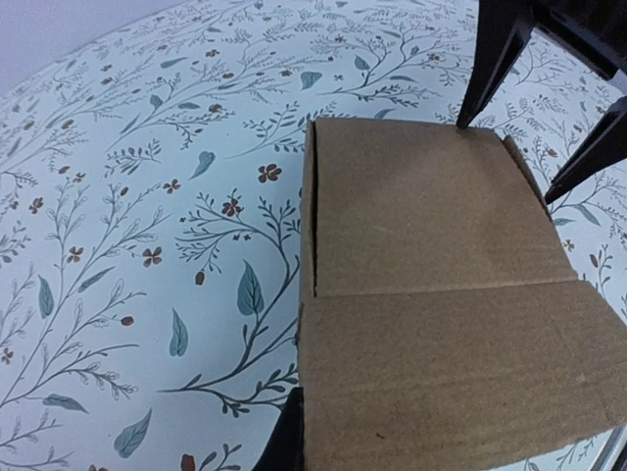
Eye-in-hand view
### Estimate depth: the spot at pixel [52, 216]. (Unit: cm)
About 20.4cm

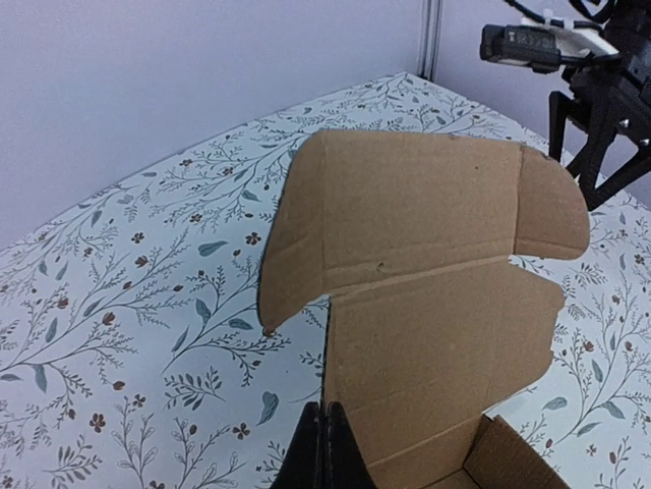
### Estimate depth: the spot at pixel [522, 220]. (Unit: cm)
About 14.5cm

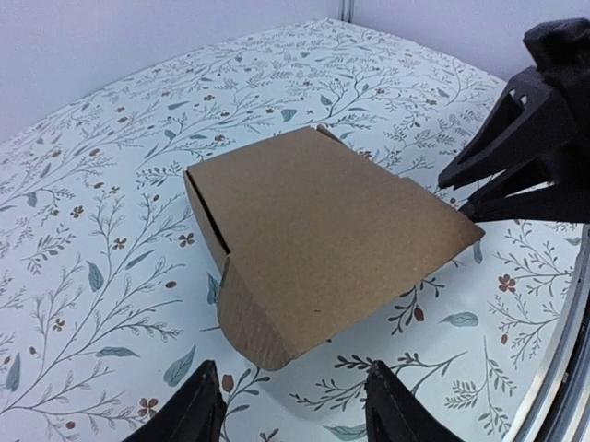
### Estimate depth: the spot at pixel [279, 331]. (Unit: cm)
About 10.5cm

